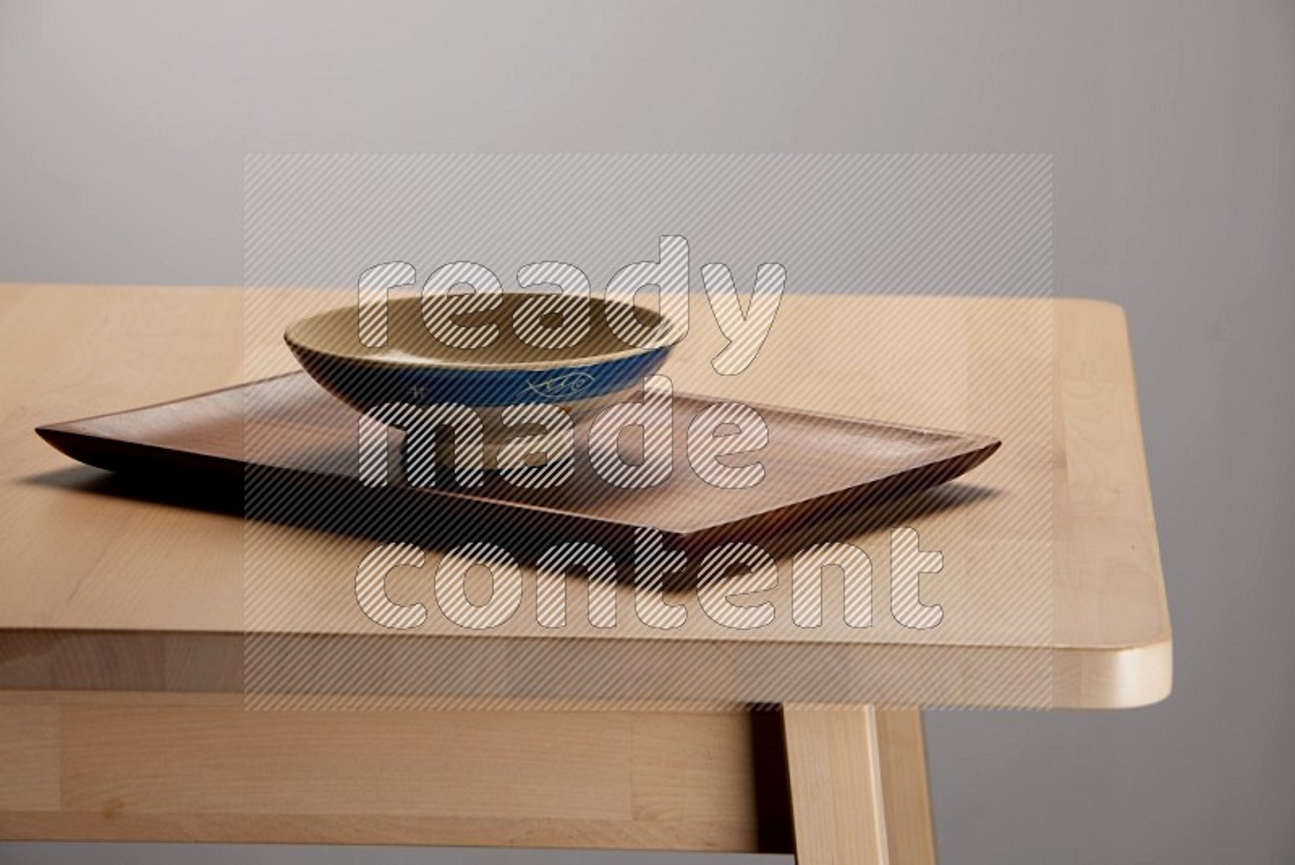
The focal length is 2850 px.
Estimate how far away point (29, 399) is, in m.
1.34
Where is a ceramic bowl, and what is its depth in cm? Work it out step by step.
Pixel: (478, 365)
Edge pixels: (293, 352), (662, 362)
Apparent span = √((662 − 293)² + (362 − 352)²) = 369 px
True span ≈ 15.1 cm
Depth = focal length × true span / apparent span = 2850 × 15.1 / 369 = 116.6 cm
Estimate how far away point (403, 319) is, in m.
1.28
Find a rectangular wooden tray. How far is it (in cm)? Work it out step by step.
Pixel: (329, 490)
Edge pixels: (38, 431), (976, 464)
Apparent span = √((976 − 38)² + (464 − 431)²) = 939 px
True span ≈ 39.3 cm
Depth = focal length × true span / apparent span = 2850 × 39.3 / 939 = 119.3 cm
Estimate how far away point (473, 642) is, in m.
1.05
